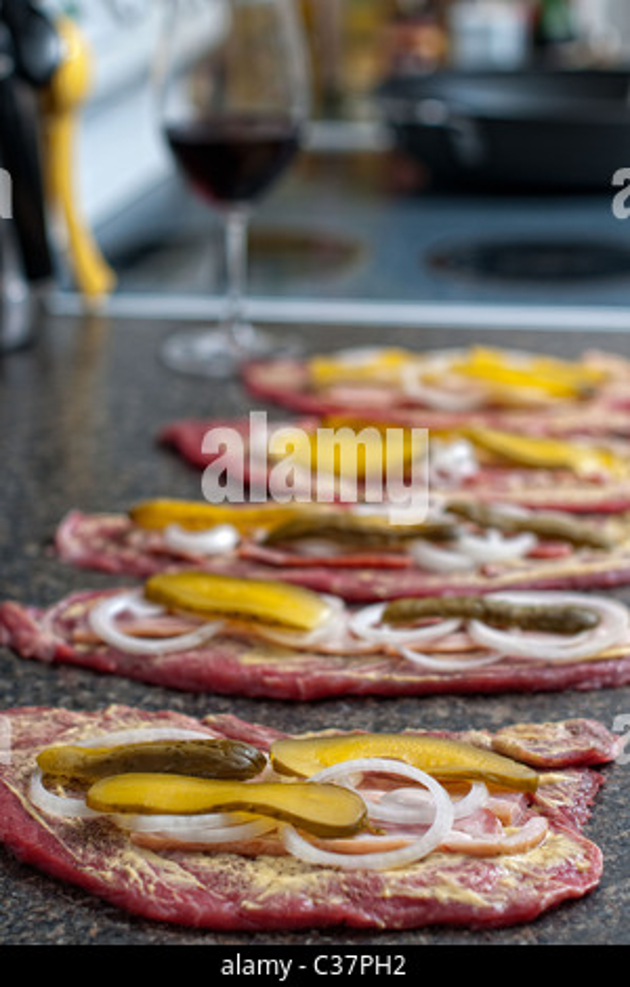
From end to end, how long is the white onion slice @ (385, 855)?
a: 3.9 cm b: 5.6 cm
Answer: b
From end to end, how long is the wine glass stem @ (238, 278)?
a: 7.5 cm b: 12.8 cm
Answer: a
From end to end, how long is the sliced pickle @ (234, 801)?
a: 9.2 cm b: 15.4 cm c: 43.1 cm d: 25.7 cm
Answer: a
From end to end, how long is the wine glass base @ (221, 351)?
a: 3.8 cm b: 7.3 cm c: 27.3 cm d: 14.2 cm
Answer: b
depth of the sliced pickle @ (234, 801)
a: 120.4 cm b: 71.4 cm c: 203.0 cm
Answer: b
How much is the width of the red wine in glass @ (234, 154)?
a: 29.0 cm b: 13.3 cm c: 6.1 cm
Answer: c
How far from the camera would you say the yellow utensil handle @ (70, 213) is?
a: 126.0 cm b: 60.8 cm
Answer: a
